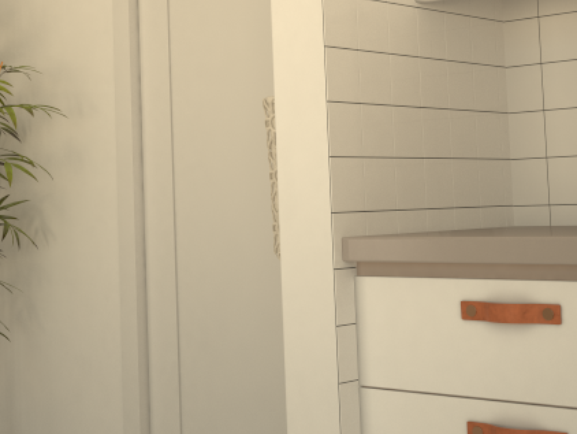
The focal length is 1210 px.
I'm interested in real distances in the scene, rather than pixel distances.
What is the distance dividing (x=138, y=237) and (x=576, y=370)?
1653 millimetres

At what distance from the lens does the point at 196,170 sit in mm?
3213

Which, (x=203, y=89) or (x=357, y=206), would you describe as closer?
(x=357, y=206)

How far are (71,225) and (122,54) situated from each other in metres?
0.53

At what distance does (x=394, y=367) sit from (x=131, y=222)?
1.37 m

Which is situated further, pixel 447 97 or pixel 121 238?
pixel 121 238

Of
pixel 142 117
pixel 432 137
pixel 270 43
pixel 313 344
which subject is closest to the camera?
pixel 313 344

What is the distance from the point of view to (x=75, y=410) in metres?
3.49

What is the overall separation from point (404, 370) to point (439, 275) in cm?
17

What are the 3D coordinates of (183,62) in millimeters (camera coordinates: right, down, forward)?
(-280, -414, 3230)

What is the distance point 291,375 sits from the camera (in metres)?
2.18

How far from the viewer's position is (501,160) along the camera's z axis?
255 centimetres

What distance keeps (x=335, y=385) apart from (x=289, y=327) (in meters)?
0.13

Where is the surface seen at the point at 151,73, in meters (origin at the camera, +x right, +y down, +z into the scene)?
(-0.38, -0.39, 3.30)

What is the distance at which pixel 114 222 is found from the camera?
3369mm

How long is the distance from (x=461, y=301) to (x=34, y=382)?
193 centimetres

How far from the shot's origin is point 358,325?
7.06 ft

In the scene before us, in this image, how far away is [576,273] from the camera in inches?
74.9

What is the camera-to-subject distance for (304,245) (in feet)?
7.07

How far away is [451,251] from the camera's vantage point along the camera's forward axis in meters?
1.99

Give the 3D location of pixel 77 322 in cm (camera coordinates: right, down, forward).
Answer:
(-61, 30, 348)

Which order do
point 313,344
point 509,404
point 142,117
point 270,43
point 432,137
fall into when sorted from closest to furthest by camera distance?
point 509,404 → point 313,344 → point 432,137 → point 270,43 → point 142,117

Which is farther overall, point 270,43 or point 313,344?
point 270,43
